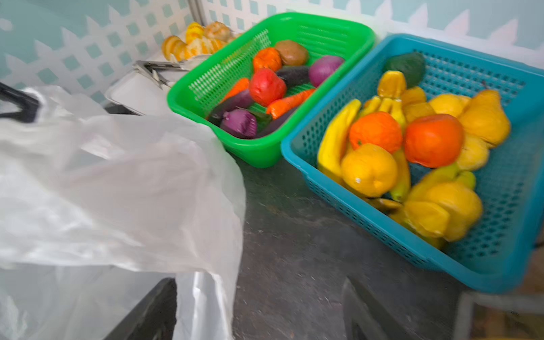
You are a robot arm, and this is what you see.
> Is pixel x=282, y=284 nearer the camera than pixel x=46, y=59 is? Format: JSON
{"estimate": true}
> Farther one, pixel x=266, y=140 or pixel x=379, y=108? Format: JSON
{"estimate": "pixel x=379, y=108"}
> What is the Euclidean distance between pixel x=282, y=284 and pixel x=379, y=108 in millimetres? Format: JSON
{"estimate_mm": 299}
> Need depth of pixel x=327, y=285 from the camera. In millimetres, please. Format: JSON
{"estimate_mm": 313}
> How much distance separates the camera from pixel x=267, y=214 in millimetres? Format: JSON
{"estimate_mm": 372}
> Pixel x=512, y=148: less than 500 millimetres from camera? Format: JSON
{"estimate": true}
